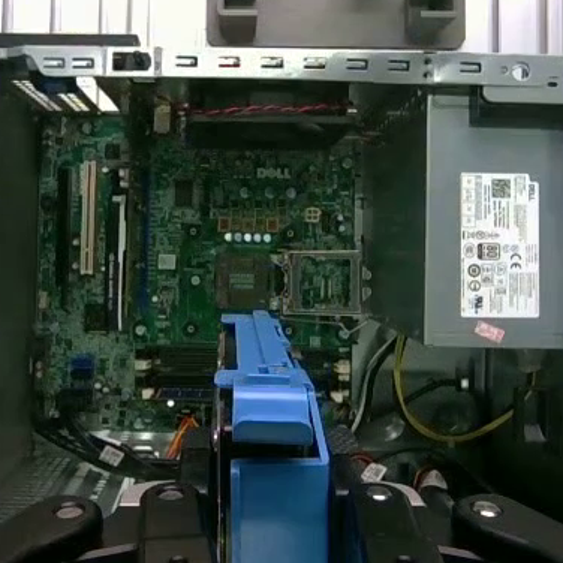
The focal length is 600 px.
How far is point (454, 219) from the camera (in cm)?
31.9
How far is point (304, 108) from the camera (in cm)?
31.4
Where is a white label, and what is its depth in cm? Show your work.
Pixel: (500, 201)
Opposite edges: (499, 174), (499, 316)
Span in pixels = 316 - 174 = 142 px
Physical span: about 7.6 cm
Distance from the camera = focal length * physical span / span in pixels = 600 * 7.6 / 142 = 32.1 cm
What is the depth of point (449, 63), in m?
0.308
